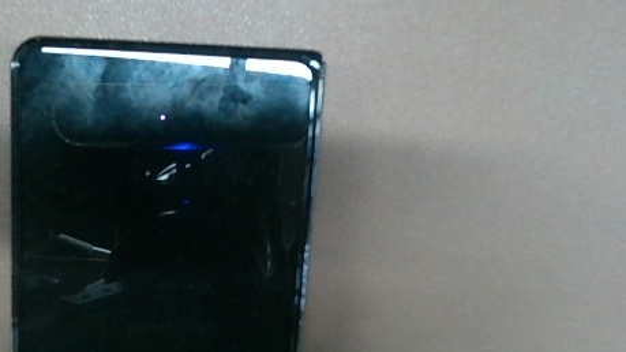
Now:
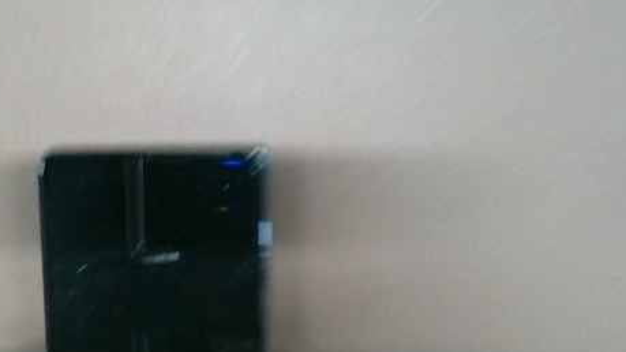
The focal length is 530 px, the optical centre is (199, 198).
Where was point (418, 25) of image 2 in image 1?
out of view
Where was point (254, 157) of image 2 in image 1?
moved
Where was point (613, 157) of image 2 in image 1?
out of view
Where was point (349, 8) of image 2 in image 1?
out of view
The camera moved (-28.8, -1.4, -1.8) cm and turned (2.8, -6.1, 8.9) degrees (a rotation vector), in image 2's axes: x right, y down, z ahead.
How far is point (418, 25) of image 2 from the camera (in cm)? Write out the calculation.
In image 1: out of view, so can't triangulate
Depth ≈ 15.8 cm
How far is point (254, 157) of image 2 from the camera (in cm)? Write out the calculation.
In image 1: it moved, so can't triangulate
Depth ≈ 15.5 cm
